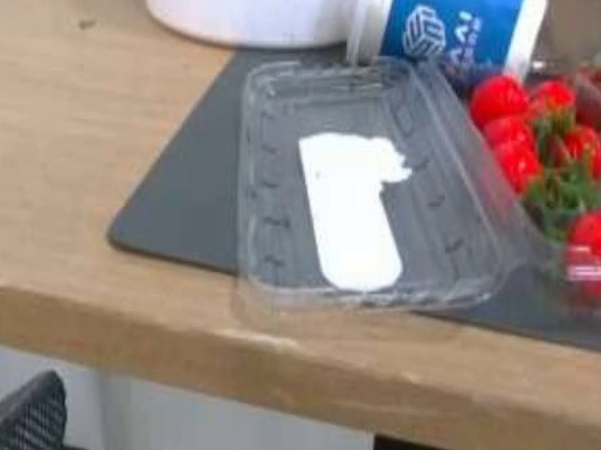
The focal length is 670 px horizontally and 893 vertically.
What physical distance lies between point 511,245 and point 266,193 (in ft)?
0.386

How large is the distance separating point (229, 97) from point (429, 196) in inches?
6.33

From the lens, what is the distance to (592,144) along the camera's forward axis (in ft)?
1.077

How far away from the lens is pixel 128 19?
0.535m

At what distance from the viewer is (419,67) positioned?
1.295ft

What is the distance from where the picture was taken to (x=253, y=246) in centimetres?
27.4

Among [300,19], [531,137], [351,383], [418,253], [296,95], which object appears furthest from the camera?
[300,19]

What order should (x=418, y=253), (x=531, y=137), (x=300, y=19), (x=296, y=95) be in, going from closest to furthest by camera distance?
(x=418, y=253) → (x=531, y=137) → (x=296, y=95) → (x=300, y=19)

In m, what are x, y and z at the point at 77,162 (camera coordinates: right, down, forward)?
(-0.112, -0.023, 0.335)

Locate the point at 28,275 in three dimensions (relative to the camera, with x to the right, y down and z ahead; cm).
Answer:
(-10.4, 1.5, 25.1)

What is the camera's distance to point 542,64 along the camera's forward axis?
49.8 centimetres

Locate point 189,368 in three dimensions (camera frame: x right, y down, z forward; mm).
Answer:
(-40, 40, 241)

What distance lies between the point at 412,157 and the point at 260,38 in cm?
19.0

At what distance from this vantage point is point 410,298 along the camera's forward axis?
25.1cm

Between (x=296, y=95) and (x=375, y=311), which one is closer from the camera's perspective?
(x=375, y=311)

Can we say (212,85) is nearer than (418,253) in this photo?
No

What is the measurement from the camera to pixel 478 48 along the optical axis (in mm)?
433

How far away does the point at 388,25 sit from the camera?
1.432 feet

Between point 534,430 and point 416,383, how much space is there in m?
0.042

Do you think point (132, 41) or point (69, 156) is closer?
point (69, 156)

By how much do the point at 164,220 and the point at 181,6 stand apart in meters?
0.236

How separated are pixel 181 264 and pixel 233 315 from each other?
0.121 ft

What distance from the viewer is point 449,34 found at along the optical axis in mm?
433
